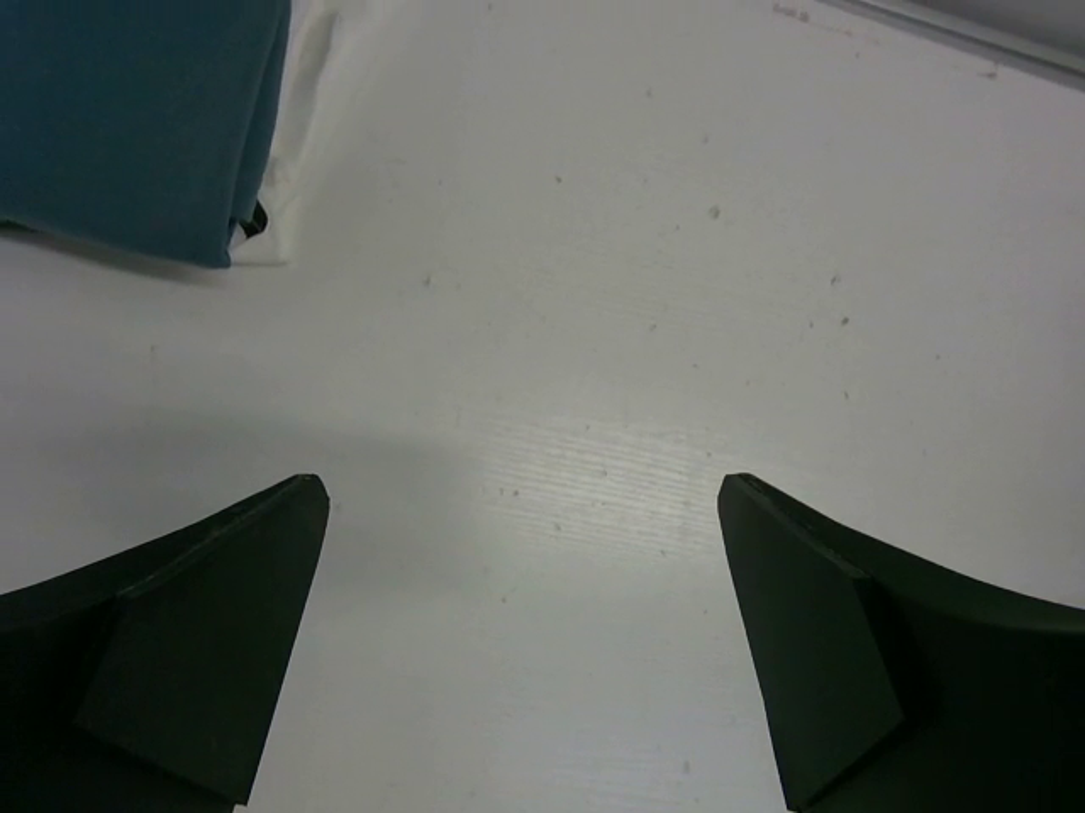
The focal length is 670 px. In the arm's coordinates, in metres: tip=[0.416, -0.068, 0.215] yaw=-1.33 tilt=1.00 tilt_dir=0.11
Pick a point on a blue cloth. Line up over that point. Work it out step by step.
Blue cloth: pixel (141, 102)
Spot straight below the gripper: (456, 487)
Gap right in the image: about -0.138 m
Gap up in the image: about 0.160 m
Image right, in the arm's axes = (cos(yaw), sin(yaw)) = (cos(-1.33), sin(-1.33)) = (0.238, -0.971)
Image up, in the arm's axes = (-sin(yaw), cos(yaw)) = (0.971, 0.238)
Move = gap right * image right + gap up * image up = -0.138 * (0.238, -0.971) + 0.160 * (0.971, 0.238) = (0.123, 0.172) m
Goal = tip + move = (0.416, -0.068) + (0.123, 0.172) = (0.539, 0.104) m
Length of the move = sqrt(0.123^2 + 0.172^2) = 0.211 m
Lined up before the move (within 0.02 m)? 0.211 >= 0.02, so no
